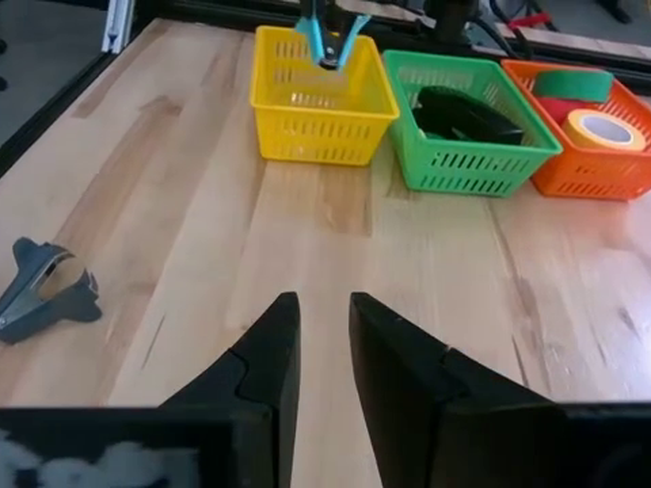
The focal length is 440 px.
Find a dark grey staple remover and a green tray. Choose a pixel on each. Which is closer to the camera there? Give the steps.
Dark grey staple remover: pixel (30, 309), depth ~ 22.6 cm
Green tray: pixel (455, 167), depth ~ 32.7 cm
Compare the depths: 22.6 < 32.7
Answer: dark grey staple remover
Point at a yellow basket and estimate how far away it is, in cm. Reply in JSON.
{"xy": [301, 110], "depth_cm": 32.3}
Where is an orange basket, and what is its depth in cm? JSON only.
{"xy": [587, 174], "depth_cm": 34.4}
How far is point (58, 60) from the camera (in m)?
2.11
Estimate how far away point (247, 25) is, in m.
0.54
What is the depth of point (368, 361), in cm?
9.0
